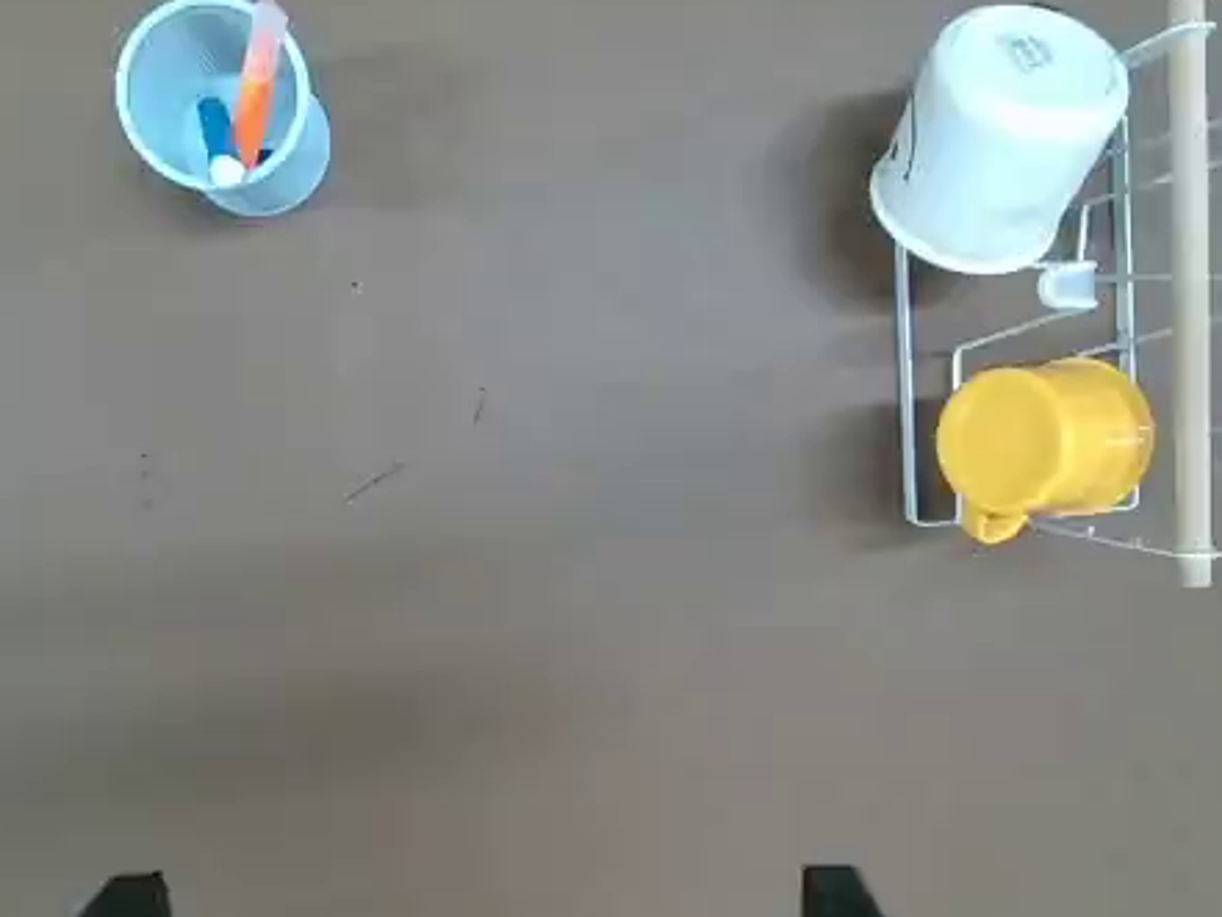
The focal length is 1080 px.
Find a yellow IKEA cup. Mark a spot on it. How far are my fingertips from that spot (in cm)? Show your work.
Where the fingertips would meet: at (496, 874), depth ≈ 15.6 cm
Yellow IKEA cup: at (1034, 439), depth ≈ 46.8 cm
Forward = object depth − fingertip depth = 46.8 − 15.6 = 31.2 cm
Right of the fingertips ≈ 21.8 cm
Down from the fingertips ≈ -8.0 cm
Straight-line distance = √(forward² + right² + down²) = √(31.2² + 21.8² + (-8.0)²) = 38.9 cm
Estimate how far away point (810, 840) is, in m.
0.65
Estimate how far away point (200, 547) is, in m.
0.62
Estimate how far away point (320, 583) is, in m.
0.62
